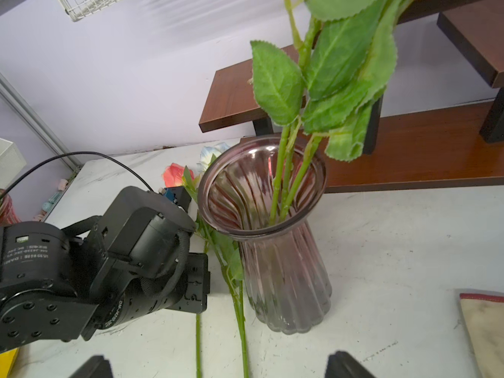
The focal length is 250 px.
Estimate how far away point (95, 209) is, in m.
0.639
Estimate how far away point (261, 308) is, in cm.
29.1
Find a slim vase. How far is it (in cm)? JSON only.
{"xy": [281, 252], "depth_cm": 20.7}
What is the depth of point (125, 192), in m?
0.200
